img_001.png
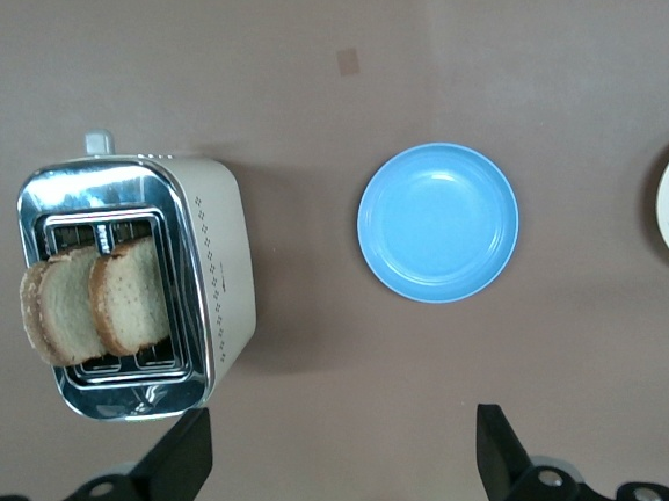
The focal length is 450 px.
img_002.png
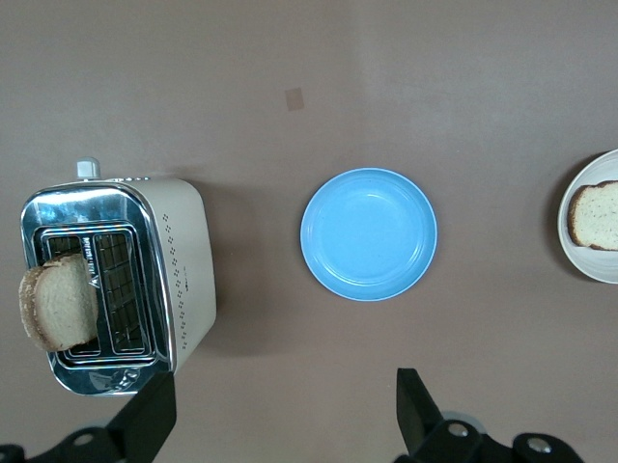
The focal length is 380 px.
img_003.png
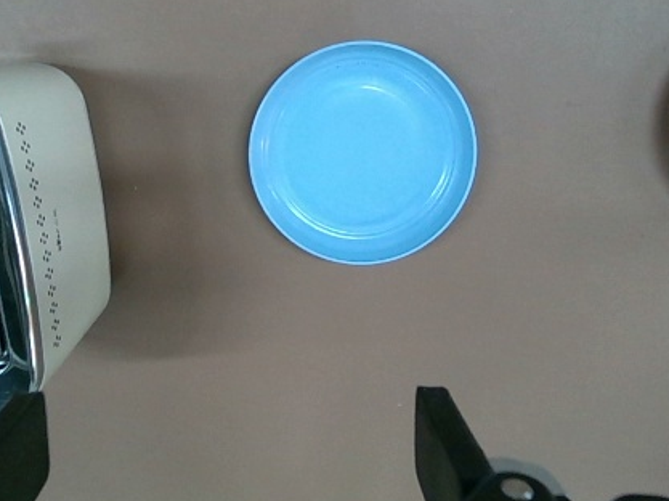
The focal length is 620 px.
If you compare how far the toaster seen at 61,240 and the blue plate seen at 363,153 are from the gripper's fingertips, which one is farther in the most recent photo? blue plate
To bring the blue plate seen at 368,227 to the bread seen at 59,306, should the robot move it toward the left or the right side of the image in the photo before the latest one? left
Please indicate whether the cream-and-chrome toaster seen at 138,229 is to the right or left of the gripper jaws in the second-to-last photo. left
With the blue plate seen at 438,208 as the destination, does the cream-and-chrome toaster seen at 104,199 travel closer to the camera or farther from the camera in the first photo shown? farther
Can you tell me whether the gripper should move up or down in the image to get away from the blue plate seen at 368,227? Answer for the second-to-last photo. down
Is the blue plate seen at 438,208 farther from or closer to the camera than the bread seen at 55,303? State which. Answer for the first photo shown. farther
